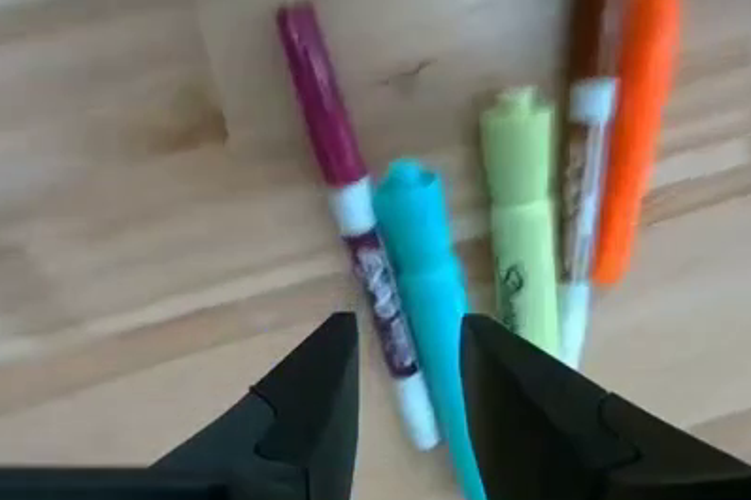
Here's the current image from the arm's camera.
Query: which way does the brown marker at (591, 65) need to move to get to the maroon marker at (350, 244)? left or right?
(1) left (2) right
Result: 1
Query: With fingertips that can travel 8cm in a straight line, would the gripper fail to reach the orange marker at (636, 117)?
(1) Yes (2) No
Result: 1
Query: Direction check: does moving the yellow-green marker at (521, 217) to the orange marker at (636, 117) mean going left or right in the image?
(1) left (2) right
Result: 2
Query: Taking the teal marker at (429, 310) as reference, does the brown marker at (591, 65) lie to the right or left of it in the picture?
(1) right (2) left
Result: 1
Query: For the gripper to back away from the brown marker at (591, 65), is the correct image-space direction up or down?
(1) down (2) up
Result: 1
